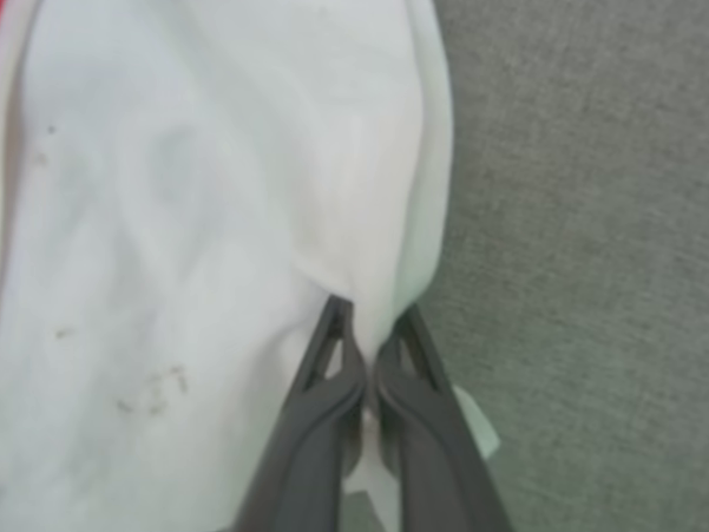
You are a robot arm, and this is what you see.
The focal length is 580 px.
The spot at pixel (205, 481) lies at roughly 109 millimeters from the camera.
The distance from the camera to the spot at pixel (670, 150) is 117 millimeters.
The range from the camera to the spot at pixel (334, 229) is 101 millimeters.
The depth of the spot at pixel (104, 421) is 108 millimeters.
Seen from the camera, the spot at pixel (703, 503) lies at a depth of 116 millimeters.
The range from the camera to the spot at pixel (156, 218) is 107 millimeters.
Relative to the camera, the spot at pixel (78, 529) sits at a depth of 110 millimeters.
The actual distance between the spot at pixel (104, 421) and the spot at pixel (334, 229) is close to 57 millimeters.
